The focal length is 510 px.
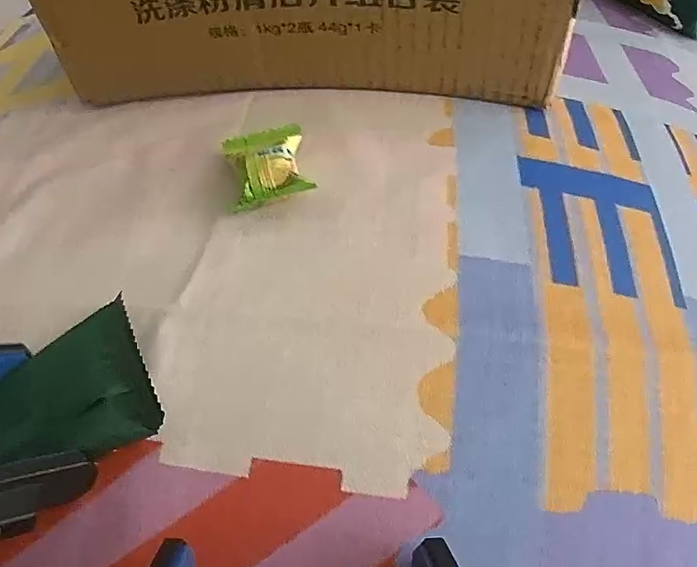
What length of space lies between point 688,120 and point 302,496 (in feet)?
0.852

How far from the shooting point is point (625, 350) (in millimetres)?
141

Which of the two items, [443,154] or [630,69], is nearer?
[443,154]

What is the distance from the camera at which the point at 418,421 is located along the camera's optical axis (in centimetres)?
13.1

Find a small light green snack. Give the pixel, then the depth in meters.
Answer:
(269,170), 0.166 meters

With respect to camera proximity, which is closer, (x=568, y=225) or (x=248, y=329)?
(x=248, y=329)

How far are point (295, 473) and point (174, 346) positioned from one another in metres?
0.055

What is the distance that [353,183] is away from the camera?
0.600 feet

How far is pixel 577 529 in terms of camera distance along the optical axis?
4.40 inches

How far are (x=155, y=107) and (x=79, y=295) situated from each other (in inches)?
4.31

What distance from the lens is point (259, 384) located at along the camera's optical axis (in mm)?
139

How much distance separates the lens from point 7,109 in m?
0.255

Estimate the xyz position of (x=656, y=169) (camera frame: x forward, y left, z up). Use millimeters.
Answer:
(191, -133, 58)

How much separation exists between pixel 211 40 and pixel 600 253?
0.565 feet

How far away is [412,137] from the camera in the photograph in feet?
0.647

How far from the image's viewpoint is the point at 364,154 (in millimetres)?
192

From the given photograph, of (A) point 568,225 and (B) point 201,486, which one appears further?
(A) point 568,225

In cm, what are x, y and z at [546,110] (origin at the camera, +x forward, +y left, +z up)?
(21.0, -8.8, 8.2)
